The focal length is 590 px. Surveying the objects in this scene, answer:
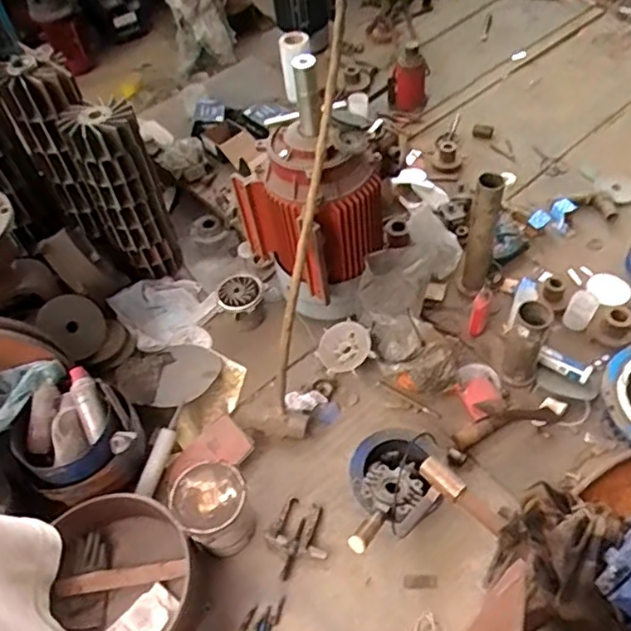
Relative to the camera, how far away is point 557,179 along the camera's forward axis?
2.275m

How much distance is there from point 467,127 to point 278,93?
77.8cm

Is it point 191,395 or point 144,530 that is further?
point 191,395

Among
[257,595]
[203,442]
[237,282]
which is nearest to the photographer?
[257,595]

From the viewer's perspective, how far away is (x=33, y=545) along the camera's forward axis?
345 millimetres

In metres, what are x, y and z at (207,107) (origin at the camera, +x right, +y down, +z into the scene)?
(-0.416, -0.798, 2.275)

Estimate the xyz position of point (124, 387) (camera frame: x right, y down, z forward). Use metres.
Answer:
(-0.543, 0.205, 1.689)

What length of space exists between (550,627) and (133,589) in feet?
3.933

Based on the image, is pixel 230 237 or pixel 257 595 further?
pixel 230 237

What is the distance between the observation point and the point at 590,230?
209.6 centimetres

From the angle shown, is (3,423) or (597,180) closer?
(3,423)

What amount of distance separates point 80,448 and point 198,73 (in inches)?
67.92

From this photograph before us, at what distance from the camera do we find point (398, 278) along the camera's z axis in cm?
169.9

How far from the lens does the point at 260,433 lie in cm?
168.3

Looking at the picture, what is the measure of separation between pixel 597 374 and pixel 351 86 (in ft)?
5.142

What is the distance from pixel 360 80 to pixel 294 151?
1.267 meters

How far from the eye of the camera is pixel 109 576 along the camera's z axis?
1.489m

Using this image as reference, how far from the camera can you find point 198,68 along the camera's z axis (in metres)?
2.546

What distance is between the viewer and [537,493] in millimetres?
572

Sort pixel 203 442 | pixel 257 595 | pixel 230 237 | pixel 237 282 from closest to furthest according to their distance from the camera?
pixel 257 595, pixel 203 442, pixel 237 282, pixel 230 237

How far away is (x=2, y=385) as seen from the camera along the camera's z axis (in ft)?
5.156

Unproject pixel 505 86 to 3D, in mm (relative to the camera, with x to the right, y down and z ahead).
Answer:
(827, -997, 2585)

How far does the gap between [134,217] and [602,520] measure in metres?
1.589
